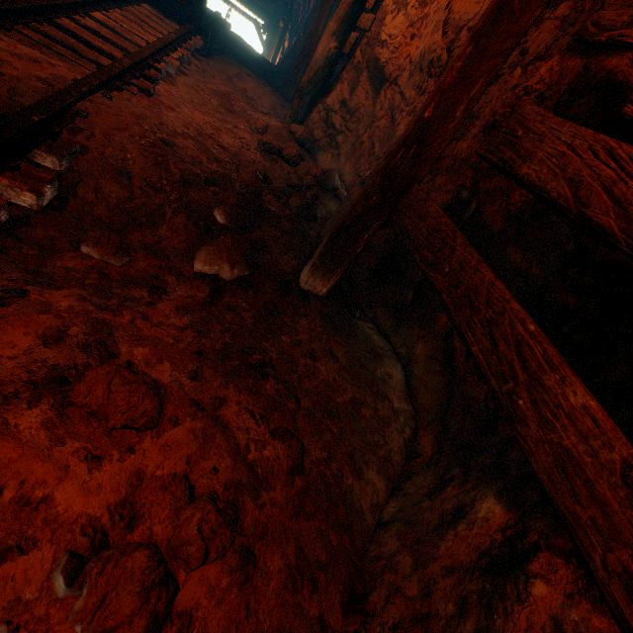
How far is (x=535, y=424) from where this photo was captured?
3.10ft

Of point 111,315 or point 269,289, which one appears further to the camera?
point 269,289

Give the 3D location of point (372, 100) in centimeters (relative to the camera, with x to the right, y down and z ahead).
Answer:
(73, -284, 416)

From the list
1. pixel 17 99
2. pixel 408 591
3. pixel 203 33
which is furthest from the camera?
pixel 203 33

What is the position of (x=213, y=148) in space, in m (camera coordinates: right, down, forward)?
(-0.96, -1.55, 2.93)

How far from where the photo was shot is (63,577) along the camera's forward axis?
0.82m

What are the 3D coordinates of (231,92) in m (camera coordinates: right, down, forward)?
(-1.32, -3.49, 4.93)

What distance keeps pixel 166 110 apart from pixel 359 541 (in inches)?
141

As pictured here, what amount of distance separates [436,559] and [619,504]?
62 centimetres

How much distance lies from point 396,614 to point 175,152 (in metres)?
2.93

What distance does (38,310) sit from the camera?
1.24 metres

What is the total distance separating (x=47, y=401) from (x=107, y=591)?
57 centimetres

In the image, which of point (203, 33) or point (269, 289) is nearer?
point (269, 289)

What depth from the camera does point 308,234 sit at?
315cm

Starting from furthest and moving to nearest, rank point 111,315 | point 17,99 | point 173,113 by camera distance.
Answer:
1. point 173,113
2. point 17,99
3. point 111,315

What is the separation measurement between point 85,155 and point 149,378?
1.62m

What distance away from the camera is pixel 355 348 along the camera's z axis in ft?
7.32

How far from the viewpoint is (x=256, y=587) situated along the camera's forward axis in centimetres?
107

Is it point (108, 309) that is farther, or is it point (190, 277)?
point (190, 277)

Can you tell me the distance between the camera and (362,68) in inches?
166

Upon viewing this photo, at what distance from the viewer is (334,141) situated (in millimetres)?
4664

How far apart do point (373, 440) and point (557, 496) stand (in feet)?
3.48

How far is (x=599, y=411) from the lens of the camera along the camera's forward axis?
2.74ft
